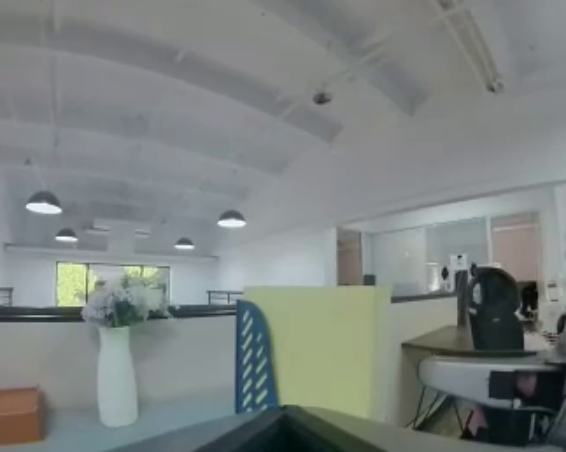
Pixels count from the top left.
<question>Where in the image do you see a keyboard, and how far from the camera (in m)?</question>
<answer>keyboard not found</answer>
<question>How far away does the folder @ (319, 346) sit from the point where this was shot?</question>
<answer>~0.28 m</answer>
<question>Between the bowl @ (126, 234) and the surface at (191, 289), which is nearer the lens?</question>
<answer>not in the image</answer>
